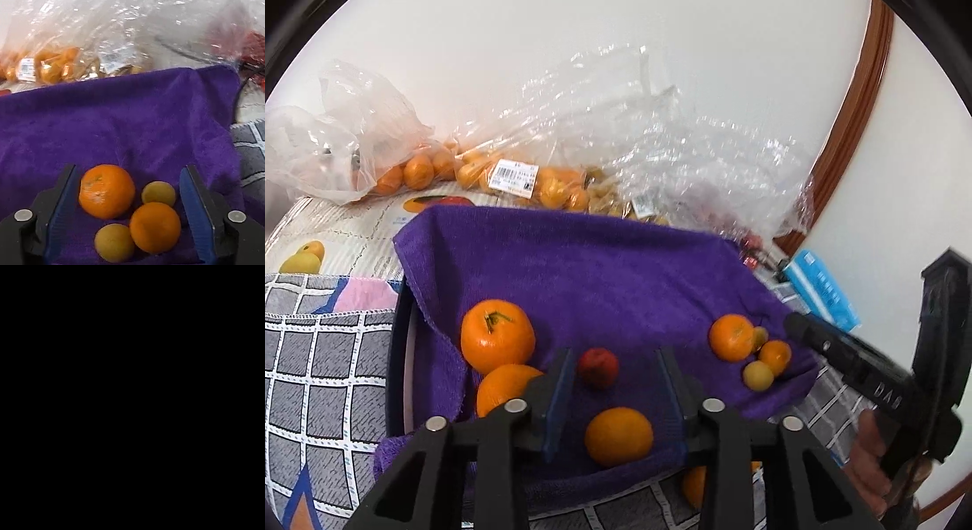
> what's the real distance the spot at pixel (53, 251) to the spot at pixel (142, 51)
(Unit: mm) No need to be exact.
263 mm
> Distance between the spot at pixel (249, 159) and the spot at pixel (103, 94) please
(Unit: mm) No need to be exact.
171 mm
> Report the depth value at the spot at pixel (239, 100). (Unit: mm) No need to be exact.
248 mm
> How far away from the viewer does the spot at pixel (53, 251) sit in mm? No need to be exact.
71 mm
